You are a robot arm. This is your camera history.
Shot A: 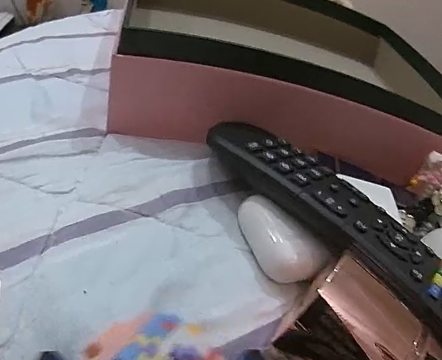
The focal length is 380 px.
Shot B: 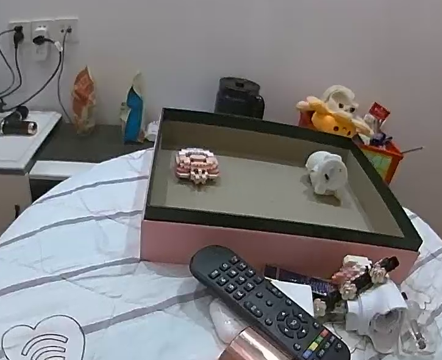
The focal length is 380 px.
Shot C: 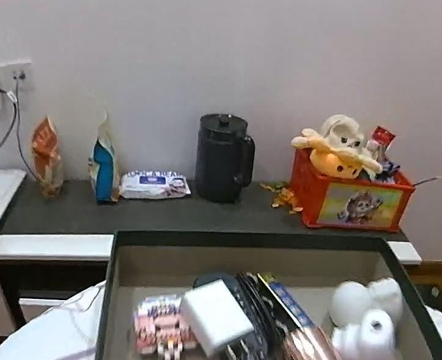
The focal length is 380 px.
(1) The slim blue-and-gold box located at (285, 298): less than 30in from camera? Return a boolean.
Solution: True
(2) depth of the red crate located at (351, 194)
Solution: 38.9in
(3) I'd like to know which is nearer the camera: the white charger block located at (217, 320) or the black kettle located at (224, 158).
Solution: The white charger block
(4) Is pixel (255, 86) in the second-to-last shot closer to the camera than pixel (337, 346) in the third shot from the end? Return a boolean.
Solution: False
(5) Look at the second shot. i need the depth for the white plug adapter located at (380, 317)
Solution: 11.2in
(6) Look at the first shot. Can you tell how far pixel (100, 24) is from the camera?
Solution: 11.8in
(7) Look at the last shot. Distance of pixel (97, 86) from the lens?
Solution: 39.4in
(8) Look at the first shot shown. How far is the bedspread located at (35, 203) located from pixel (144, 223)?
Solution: 1.8in
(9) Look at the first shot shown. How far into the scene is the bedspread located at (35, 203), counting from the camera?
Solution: 5.5in
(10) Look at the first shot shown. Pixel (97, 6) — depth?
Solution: 35.1in
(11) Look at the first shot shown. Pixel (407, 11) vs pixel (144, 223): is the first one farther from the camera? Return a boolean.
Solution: True
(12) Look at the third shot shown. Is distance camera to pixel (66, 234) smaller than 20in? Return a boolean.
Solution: False
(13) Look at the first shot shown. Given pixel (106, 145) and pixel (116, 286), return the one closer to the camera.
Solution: Pixel (116, 286)
